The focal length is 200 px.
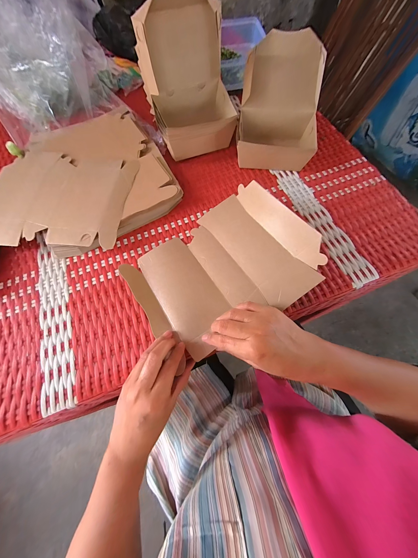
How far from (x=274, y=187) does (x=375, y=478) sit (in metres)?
0.418

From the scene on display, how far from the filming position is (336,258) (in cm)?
33.5

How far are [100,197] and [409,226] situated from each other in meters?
0.550

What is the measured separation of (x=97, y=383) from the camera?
0.277m

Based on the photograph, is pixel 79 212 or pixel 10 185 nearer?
pixel 79 212

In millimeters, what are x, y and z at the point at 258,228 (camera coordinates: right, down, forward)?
(81, -83, 336)

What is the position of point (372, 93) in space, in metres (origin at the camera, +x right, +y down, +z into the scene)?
(0.628, -0.710, 0.781)

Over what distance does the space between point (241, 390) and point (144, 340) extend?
10.65 inches

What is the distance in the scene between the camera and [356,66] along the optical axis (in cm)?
80.9

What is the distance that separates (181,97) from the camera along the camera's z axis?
1.329ft

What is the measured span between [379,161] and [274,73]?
1.433m

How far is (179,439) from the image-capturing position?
399mm

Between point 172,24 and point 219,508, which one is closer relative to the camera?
point 219,508

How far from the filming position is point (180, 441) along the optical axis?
39.5 centimetres

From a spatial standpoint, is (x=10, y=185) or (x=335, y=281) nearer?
(x=335, y=281)

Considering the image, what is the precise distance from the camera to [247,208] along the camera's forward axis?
1.148 feet

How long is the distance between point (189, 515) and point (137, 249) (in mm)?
352

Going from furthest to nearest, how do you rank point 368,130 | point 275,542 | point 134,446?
1. point 368,130
2. point 134,446
3. point 275,542

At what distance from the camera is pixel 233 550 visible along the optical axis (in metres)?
0.176

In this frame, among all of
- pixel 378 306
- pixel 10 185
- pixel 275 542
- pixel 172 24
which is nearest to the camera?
pixel 275 542

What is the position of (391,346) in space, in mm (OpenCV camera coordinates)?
(905, 335, 1008)

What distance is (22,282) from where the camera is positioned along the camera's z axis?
346mm

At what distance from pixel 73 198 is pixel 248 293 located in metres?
0.364
